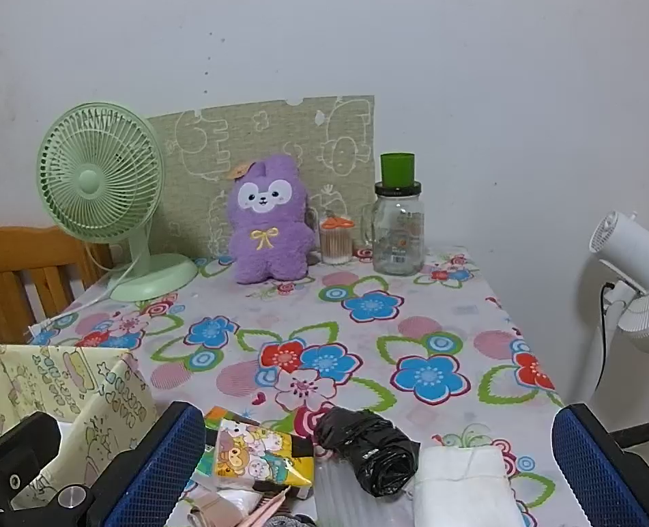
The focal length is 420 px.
| point x=244, y=279 camera range (cm) | 67.1 |
| distance camera to point x=278, y=67 (cm) | 68.6 |
| point x=418, y=354/point x=249, y=12 farther from lens | point x=249, y=12 |
